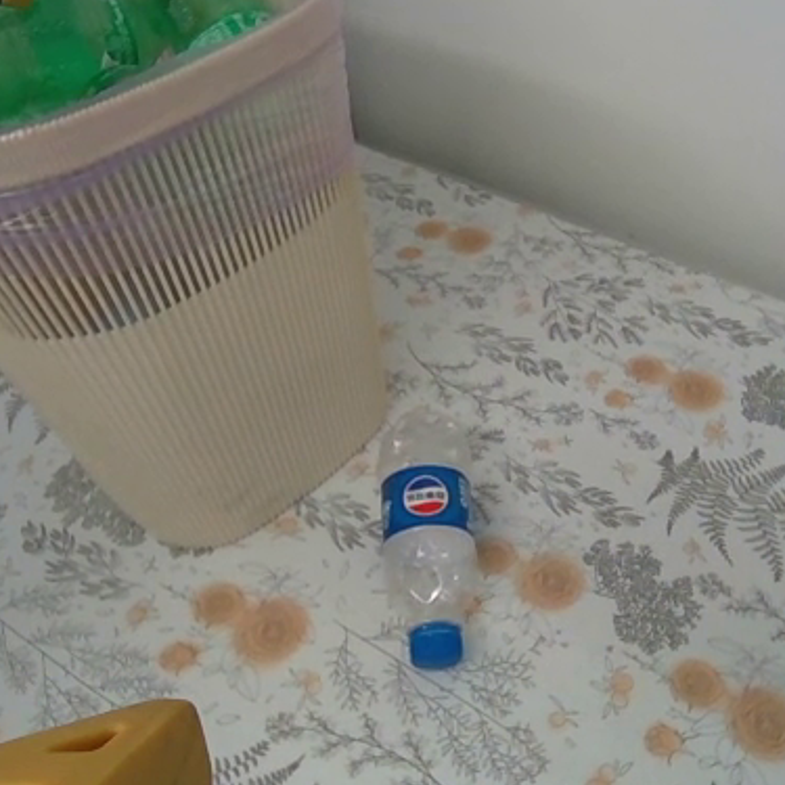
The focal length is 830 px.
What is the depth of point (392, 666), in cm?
48.2
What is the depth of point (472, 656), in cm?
48.4
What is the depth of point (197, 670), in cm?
48.7
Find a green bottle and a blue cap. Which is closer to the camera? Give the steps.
Green bottle: at (1, 63), depth: about 38.9 cm
Blue cap: at (434, 641), depth: about 45.9 cm
Depths: 38.9 < 45.9
Closer to the camera: green bottle
